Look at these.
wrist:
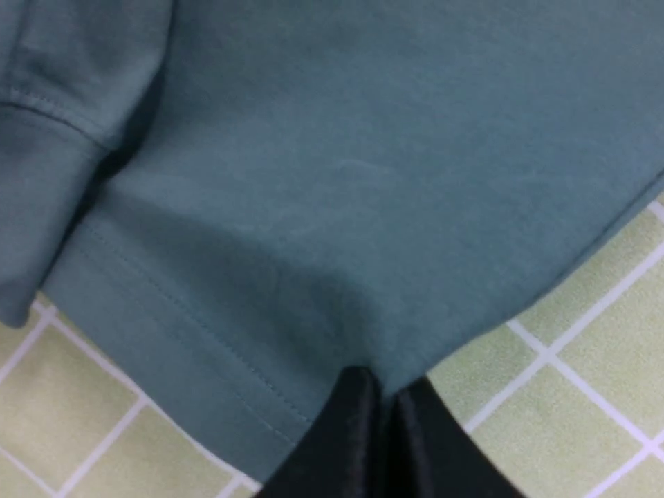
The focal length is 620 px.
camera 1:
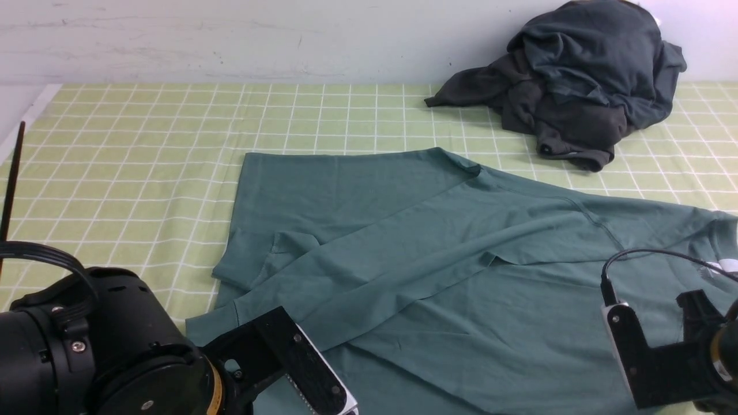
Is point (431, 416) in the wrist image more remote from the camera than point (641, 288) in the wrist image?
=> Nope.
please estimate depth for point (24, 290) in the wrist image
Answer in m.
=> 0.181m.
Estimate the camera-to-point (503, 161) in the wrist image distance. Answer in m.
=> 0.158m.
